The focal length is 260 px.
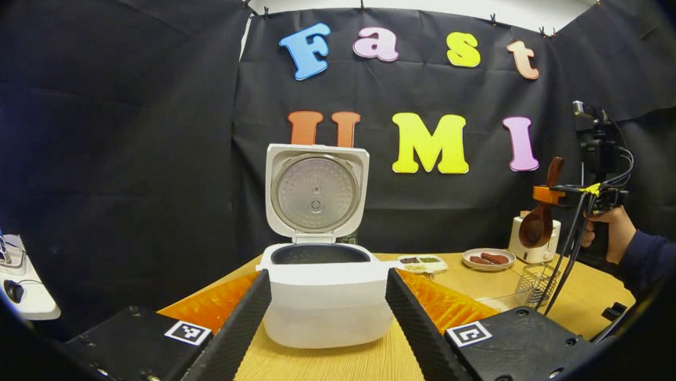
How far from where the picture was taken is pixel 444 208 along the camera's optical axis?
3.264 feet

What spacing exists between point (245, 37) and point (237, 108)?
1.543ft

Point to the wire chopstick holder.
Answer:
[535, 282]

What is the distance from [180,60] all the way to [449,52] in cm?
119.6

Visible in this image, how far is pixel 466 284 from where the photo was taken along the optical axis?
0.56 metres

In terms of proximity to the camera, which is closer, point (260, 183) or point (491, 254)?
point (491, 254)

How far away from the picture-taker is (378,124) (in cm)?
101.9

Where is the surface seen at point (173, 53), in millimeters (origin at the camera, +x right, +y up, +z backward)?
(-613, 547, -637)

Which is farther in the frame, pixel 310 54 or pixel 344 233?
pixel 310 54

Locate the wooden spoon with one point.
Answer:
[537,223]

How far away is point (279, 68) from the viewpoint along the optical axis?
3.382 feet

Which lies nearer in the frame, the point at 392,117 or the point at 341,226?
the point at 341,226

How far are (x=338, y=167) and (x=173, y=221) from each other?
0.65 m

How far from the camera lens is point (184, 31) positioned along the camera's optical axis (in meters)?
0.64

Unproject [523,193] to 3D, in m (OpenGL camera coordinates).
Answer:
(0.842, -0.045, -0.909)

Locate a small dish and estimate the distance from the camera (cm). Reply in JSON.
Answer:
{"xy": [422, 263], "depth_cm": 74.4}

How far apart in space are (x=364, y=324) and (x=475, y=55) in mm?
1315

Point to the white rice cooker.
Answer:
[324,305]

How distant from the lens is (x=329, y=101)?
40.62 inches

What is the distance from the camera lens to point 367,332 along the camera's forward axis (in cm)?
33.7

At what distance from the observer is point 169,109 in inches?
27.30
